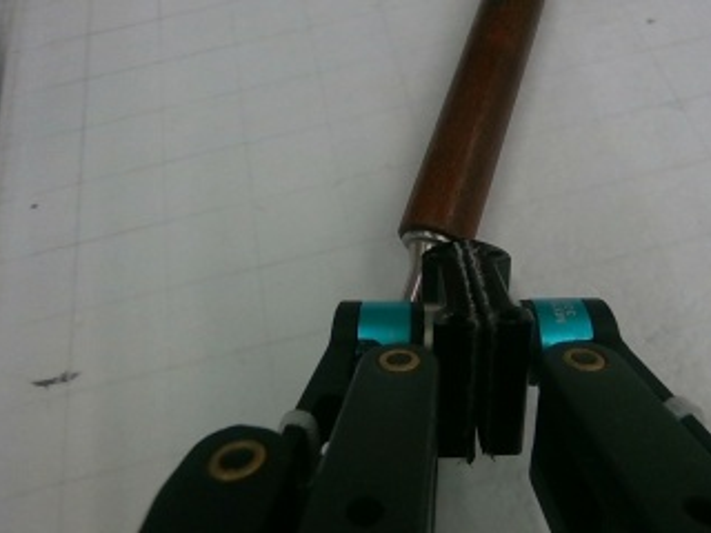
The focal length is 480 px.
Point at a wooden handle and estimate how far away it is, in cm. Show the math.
Pixel: (474, 123)
Edges: (442, 107), (506, 126)
Span in pixels = √((506 - 442)² + (126 - 107)²) = 67 px
True span ≈ 1.4 cm
Distance = focal length · true span / span in pixels = 480 · 1.4 / 67 = 10.0 cm
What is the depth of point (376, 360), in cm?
6.9
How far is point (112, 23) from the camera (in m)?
0.16
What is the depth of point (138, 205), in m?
0.13
